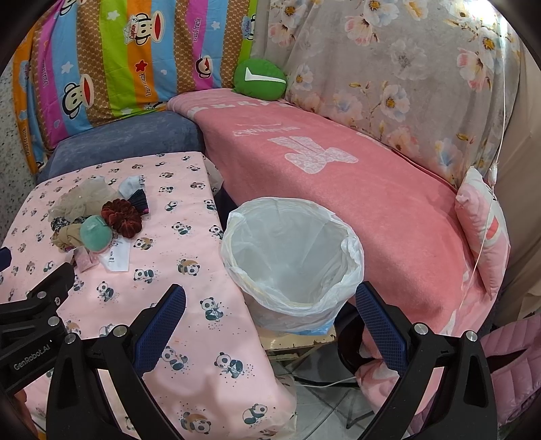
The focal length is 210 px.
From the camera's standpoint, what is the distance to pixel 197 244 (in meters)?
0.34

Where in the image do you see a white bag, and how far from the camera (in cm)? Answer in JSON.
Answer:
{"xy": [290, 257], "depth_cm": 53.9}

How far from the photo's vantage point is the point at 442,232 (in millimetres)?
441

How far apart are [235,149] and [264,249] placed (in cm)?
33.6

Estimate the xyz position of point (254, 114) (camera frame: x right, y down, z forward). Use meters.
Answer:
(-0.079, -0.501, 0.830)

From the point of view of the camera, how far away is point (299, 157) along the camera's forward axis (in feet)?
1.84

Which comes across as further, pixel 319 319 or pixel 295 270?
pixel 295 270

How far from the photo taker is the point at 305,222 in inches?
18.59

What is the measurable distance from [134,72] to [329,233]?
1.16 metres

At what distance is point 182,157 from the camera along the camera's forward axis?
1.829 feet

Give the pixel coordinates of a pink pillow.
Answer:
[483,229]

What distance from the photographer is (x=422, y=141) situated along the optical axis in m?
0.71

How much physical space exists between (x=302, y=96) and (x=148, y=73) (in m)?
0.91

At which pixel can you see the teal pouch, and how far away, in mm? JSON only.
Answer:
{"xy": [95, 233], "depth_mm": 255}

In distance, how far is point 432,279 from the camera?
32.9 cm

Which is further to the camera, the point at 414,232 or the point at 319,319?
the point at 414,232

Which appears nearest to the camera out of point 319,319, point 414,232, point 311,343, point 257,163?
point 319,319

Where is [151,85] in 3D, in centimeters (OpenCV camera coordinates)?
(-64.1, -75.8, 79.1)

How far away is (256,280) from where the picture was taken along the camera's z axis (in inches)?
20.13

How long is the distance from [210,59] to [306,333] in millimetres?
1379

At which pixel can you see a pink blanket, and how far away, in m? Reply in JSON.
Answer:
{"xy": [338, 161], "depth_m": 0.606}
